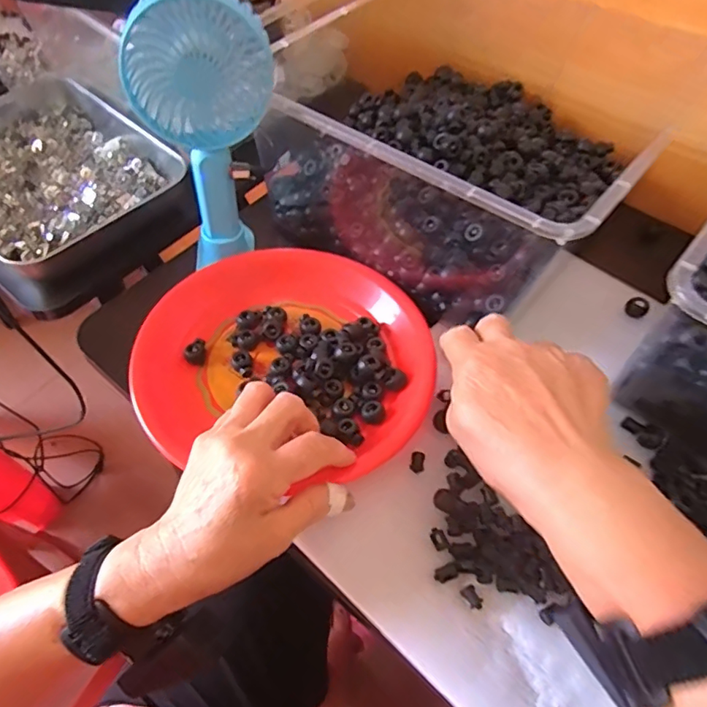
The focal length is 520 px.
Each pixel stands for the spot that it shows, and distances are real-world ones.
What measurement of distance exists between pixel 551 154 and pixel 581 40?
5.55 inches

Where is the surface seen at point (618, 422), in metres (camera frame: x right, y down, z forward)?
(0.196, 0.053, 0.418)

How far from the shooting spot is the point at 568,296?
50.5cm

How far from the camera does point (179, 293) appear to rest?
1.438 ft

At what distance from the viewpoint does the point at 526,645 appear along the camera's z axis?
1.058 ft

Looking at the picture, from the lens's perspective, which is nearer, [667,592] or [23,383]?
[667,592]

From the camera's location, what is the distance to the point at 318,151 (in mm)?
513

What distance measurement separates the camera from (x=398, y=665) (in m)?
0.908

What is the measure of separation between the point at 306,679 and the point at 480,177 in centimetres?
50.4

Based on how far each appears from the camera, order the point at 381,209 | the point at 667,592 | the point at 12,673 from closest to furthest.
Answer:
the point at 667,592, the point at 12,673, the point at 381,209

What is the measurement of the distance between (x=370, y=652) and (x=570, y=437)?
0.820 m

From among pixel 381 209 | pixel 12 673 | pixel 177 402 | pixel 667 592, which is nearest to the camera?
pixel 667 592

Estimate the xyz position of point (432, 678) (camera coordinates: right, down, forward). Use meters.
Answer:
(0.045, 0.193, 0.306)

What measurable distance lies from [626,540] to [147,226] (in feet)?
1.483

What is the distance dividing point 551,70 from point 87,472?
1068mm

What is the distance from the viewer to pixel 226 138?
393 millimetres

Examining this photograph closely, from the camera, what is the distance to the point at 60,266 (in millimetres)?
439

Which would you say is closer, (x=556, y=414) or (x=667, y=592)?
(x=667, y=592)

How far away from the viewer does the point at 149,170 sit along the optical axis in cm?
53.6

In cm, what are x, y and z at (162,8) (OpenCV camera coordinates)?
(-12.0, -21.4, 32.2)

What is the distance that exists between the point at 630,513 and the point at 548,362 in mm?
96

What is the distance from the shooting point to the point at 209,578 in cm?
27.8

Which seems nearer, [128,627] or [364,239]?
[128,627]
